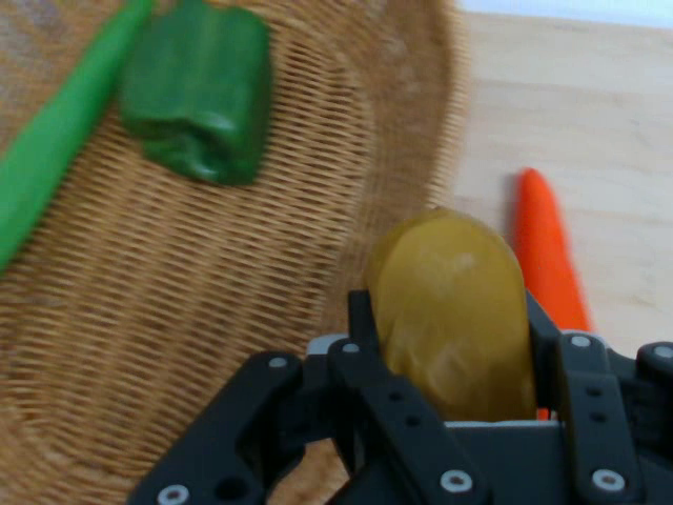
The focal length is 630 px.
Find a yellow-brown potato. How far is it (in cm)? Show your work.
Location: (451, 316)
Edges: (375, 324), (526, 309)
Span in pixels = sqrt((526 - 375)^2 + (324 - 309)^2) = 152 px
Real span: about 3.8 cm
Distance = focal length * real span / span in pixels = 630 * 3.8 / 152 = 15.8 cm
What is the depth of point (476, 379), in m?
0.15
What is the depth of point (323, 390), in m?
0.14
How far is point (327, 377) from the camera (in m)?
0.14
